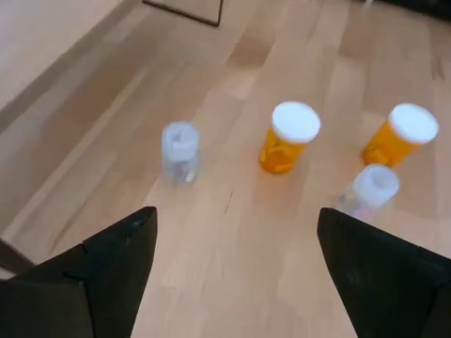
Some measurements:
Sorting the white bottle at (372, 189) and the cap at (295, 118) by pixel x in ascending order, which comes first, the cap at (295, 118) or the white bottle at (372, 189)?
the cap
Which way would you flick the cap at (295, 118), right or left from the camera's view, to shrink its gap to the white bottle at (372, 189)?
right
